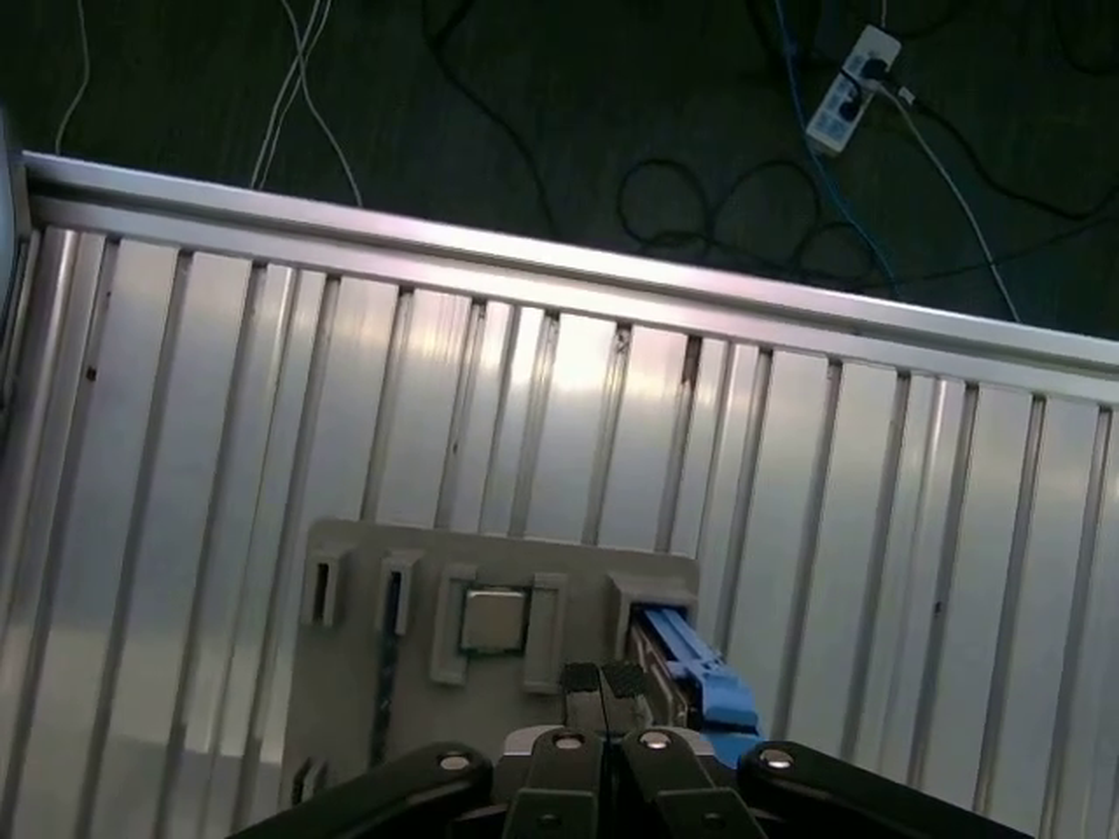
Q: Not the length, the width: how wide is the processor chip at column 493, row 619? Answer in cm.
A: It measures about 3.2 cm.
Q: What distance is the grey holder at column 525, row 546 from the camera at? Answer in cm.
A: Approximately 36.7 cm.
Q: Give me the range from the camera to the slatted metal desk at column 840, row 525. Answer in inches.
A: It's 15.1 in away.
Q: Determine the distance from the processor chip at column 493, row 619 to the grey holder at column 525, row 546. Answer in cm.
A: The distance is about 4.1 cm.
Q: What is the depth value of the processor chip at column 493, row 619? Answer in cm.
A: It's about 35.6 cm away.
